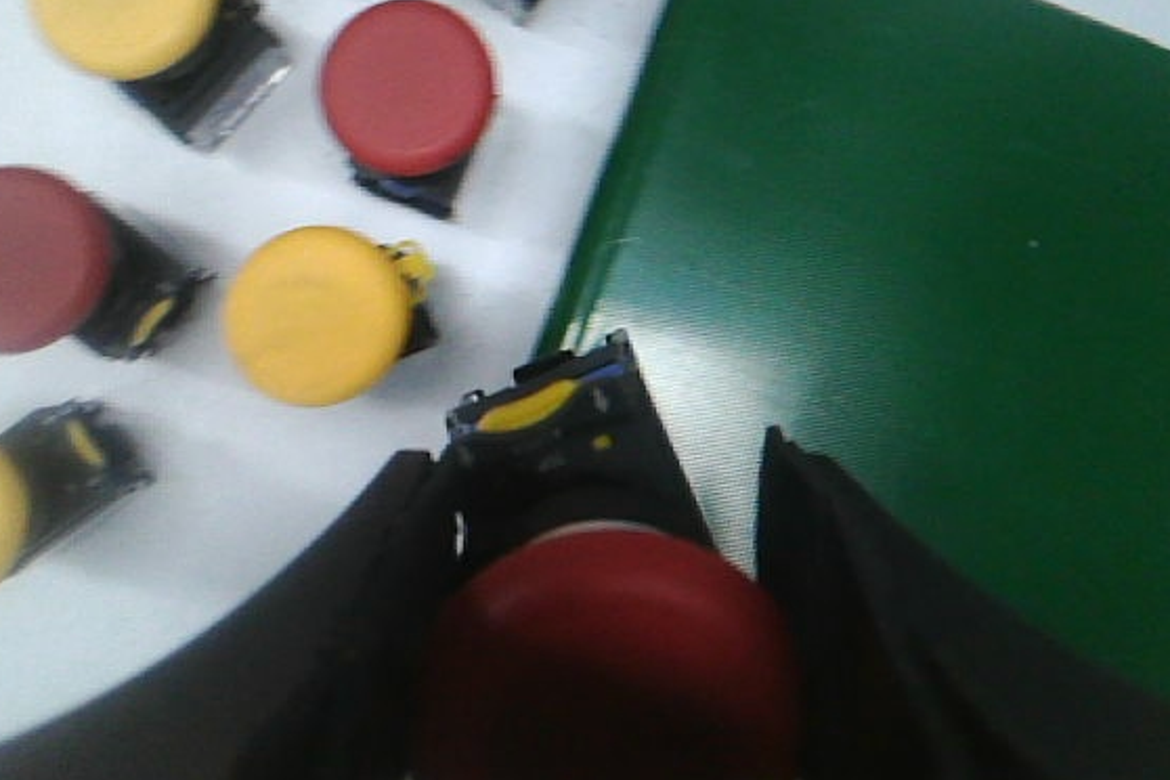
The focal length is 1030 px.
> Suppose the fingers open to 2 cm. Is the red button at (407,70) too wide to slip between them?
Yes
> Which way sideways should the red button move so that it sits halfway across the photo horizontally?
right
